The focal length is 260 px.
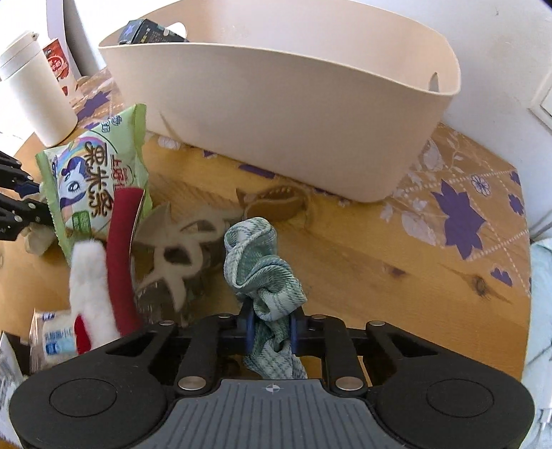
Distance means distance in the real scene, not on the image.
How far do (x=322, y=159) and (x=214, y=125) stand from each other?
0.275 feet

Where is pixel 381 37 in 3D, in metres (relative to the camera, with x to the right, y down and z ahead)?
(0.115, -0.204, 0.213)

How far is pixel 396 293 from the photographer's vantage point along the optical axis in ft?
0.544

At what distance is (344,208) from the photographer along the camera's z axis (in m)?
0.198

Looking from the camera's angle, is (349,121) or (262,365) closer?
(262,365)

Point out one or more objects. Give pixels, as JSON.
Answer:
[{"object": "teal scrunchie", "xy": [264, 265]}]

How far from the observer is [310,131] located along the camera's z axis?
156 mm

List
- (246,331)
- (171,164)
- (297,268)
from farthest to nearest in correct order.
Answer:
(171,164), (297,268), (246,331)

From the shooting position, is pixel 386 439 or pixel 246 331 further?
pixel 246 331

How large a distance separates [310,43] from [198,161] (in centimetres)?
20.0

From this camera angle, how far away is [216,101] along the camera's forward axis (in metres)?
0.161

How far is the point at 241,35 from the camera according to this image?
277 millimetres

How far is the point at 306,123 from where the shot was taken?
152mm

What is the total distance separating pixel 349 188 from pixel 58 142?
14.09 inches

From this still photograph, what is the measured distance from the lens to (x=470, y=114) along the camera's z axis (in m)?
0.231

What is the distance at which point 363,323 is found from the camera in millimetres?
156

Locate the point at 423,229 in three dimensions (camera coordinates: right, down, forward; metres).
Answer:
(0.122, 0.002, 0.191)

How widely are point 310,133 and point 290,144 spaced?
2.0 cm
